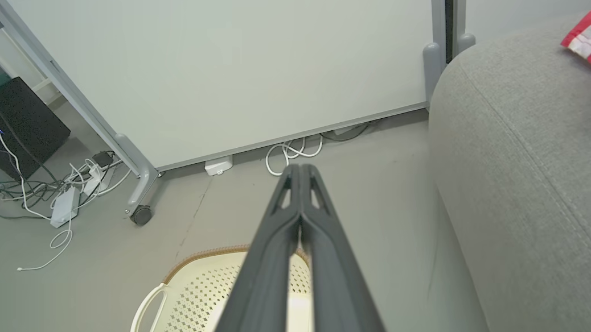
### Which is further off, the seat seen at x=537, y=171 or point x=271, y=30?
point x=271, y=30

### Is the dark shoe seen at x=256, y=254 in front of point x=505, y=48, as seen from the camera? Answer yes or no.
not visible

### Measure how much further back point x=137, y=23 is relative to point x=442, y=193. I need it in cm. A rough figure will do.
about 20 centimetres

